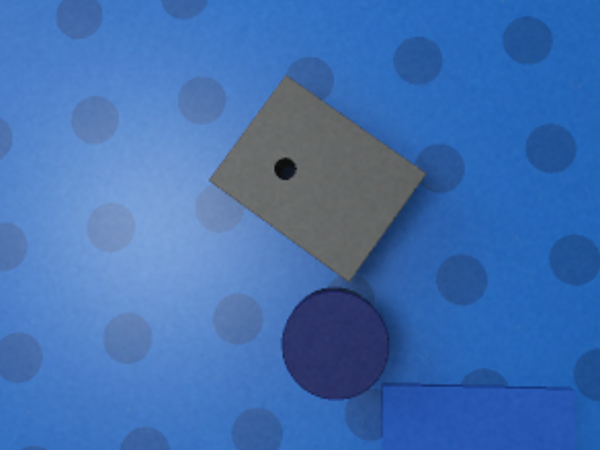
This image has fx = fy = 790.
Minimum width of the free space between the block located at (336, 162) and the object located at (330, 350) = 0.004 m
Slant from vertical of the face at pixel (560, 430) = 90°
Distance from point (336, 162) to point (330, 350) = 0.079 m
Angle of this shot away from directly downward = 3°
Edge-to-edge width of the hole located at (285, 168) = 0.010 m
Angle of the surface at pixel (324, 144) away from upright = 90°
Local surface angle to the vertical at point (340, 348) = 90°
